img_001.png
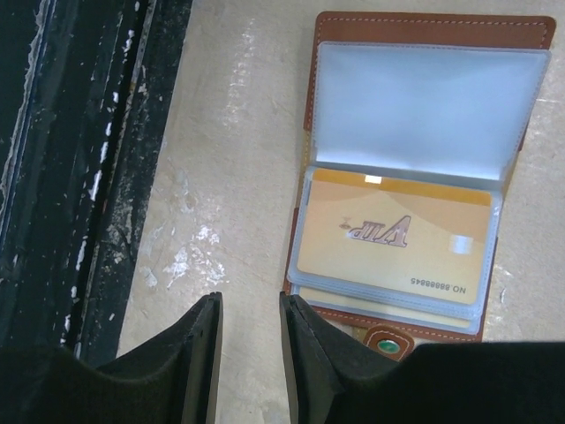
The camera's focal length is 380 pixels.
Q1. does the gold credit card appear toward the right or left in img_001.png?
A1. Right

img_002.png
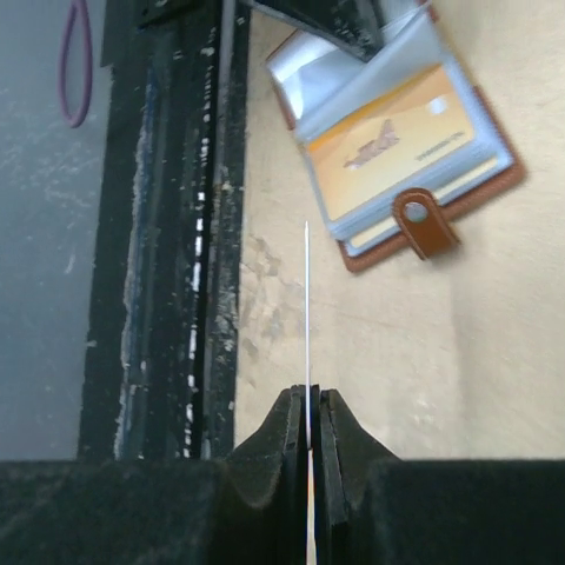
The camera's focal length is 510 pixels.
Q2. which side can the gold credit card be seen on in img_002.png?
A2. Right

